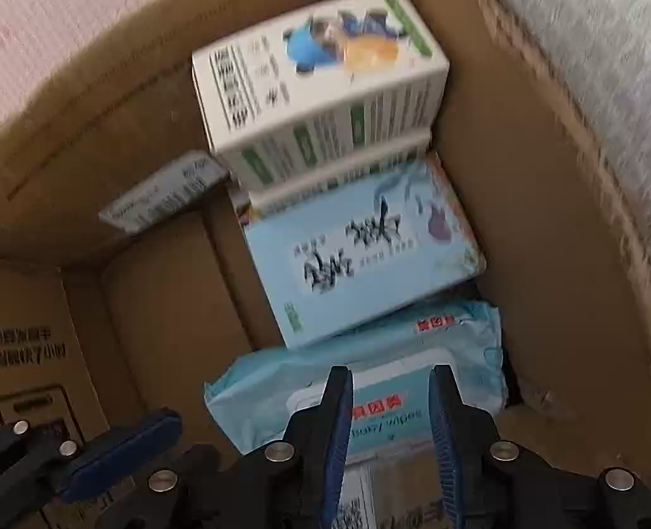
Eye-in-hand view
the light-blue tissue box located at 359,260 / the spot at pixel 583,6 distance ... 14.1 cm
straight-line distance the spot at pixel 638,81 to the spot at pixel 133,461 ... 17.2 cm
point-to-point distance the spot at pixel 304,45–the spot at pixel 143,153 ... 12.1 cm
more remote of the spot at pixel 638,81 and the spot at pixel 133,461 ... the spot at pixel 133,461
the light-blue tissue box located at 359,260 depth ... 18.2 cm
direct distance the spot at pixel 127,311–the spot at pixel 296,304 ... 19.5 cm
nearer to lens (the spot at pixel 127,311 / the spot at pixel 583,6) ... the spot at pixel 583,6
